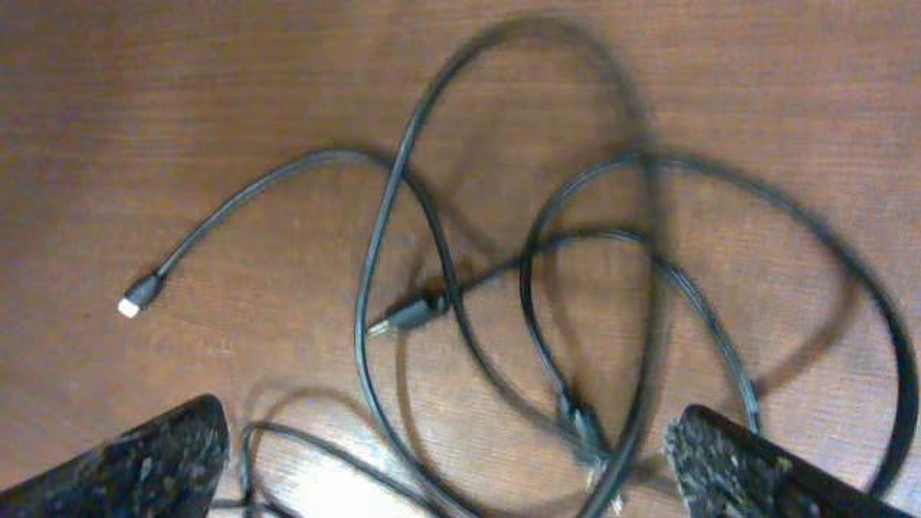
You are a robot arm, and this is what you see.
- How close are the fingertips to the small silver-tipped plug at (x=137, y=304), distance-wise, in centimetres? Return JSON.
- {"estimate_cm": 19.3}
